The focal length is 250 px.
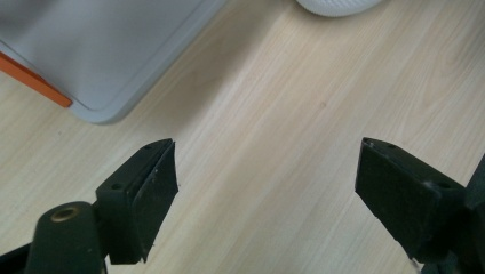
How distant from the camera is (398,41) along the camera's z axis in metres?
0.237

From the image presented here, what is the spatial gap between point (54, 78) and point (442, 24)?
1.174ft

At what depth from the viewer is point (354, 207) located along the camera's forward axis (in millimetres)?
214

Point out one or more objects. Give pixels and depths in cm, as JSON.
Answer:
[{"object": "case", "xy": [97, 68], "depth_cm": 20.2}]

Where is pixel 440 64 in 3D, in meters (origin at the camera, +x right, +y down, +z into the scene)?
(0.192, -0.071, 0.239)

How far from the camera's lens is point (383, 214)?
0.082 metres

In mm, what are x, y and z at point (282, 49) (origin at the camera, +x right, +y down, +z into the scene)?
(35, -79, 224)

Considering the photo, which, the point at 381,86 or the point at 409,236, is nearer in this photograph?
the point at 409,236

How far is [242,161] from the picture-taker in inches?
8.29

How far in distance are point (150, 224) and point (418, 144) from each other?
24.4 centimetres

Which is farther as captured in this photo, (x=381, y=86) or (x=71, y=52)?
(x=381, y=86)

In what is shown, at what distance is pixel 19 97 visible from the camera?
0.198m

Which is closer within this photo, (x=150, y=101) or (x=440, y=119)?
(x=150, y=101)

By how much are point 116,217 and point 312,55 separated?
21.2 cm

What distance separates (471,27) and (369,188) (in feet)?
0.900

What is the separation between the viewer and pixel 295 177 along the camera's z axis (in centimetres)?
21.3

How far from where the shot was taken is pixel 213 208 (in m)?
0.204

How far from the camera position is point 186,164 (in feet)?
0.676
